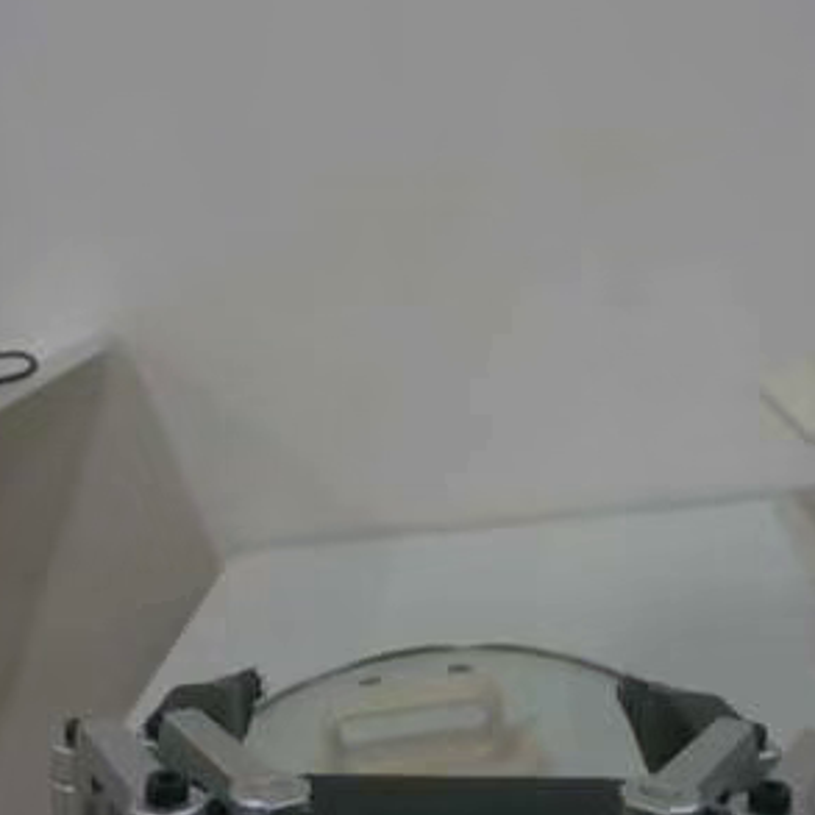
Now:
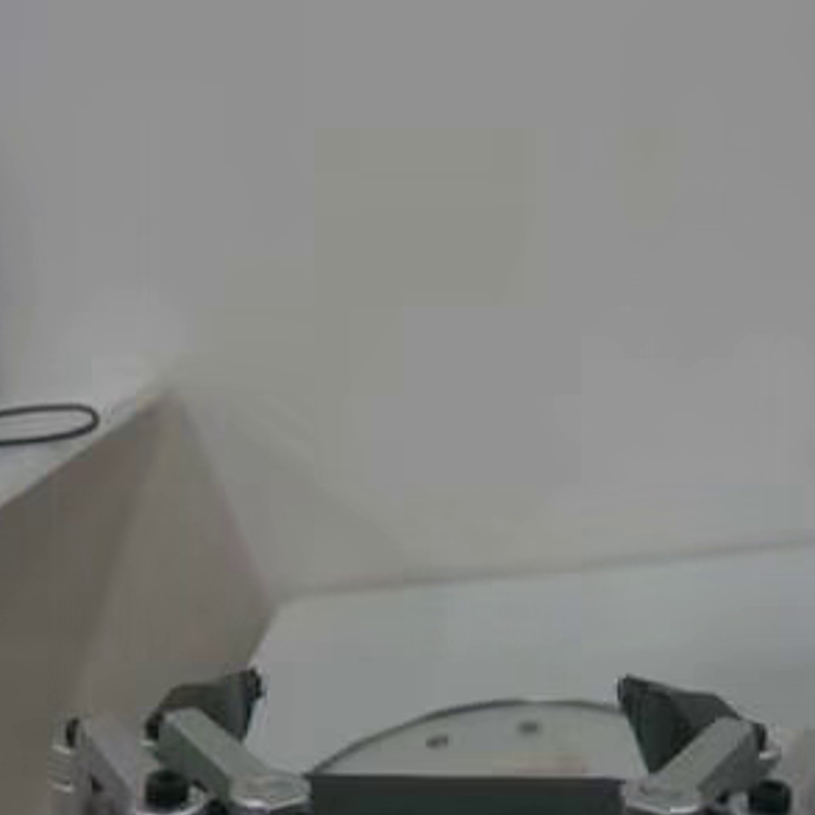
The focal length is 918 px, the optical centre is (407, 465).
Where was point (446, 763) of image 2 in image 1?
[378, 702]
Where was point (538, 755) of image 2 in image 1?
[463, 689]
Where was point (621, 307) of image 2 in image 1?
[565, 261]
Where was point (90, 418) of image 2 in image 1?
[28, 364]
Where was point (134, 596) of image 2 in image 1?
[85, 550]
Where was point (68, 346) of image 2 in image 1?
[14, 297]
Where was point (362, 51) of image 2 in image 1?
out of view
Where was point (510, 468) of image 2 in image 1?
[456, 422]
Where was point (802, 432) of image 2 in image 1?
[742, 387]
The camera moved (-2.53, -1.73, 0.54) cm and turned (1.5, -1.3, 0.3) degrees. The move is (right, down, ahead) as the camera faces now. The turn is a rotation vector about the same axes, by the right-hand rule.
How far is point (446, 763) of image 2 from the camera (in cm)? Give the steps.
In image 1: (378, 702)
Lens distortion: small
With the camera's turn undone = (378, 702) rotated by (-1.5, 1.3, -0.3) degrees = (400, 728)
Parallax in x = 400 - 446 = -46 px
Pixels from centre = 400 - 407 = -7 px
Depth = (focal length * move right - pixels from centre * move ahead) / parallax = (918 * (-2.53) - (-7) * 0.54) / (-46) = (-2322.54 - (-3.78)) / (-46) = -2318.76 / (-46) = 50.4 cm
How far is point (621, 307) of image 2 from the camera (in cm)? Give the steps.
In image 1: (565, 261)
Lens distortion: small
With the camera's turn undone = (565, 261) rotated by (-1.5, 1.3, -0.3) degrees = (585, 284)
Parallax in x = 585 - 621 = -36 px
Pixels from centre = 585 - 407 = 178 px
Depth = (focal length * move right - pixels from centre * move ahead) / parallax = (918 * (-2.53) - 178 * 0.54) / (-36) = (-2322.54 - 96.12) / (-36) = -2418.66 / (-36) = 67.2 cm
